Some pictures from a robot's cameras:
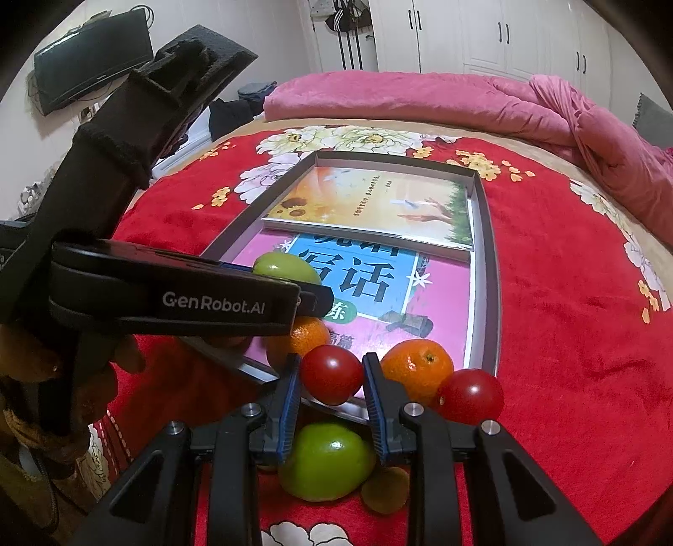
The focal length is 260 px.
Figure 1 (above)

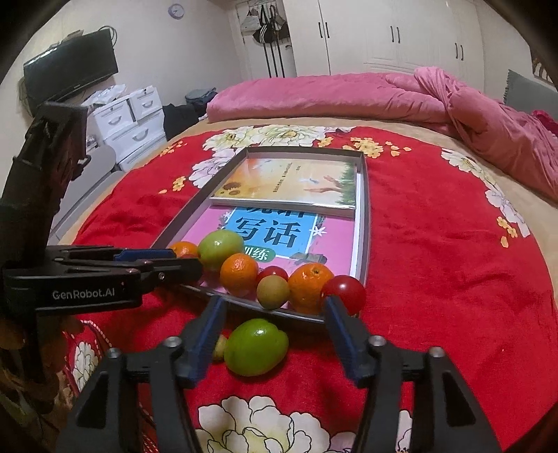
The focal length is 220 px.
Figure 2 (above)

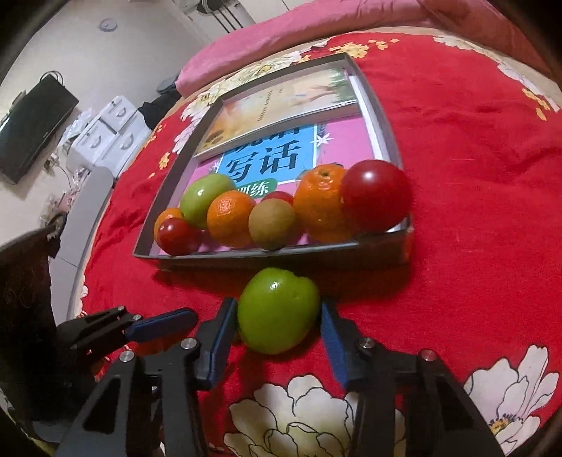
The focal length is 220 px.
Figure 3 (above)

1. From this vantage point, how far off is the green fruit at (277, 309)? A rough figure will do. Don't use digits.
ten centimetres
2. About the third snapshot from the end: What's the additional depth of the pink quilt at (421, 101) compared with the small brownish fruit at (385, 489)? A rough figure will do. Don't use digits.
thirty-eight centimetres
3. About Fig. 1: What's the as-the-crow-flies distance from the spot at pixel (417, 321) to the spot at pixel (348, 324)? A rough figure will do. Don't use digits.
five centimetres
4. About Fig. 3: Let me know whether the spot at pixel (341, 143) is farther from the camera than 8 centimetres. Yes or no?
yes
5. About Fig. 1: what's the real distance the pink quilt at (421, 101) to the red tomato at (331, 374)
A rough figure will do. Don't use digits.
sixty-seven centimetres
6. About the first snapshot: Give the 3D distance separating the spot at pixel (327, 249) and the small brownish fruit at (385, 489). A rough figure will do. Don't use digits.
nineteen centimetres
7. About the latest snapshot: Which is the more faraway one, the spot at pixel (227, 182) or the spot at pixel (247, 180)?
the spot at pixel (247, 180)
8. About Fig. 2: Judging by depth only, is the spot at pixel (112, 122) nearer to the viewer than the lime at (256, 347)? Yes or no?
no
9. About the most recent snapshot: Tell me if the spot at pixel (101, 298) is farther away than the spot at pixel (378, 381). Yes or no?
yes
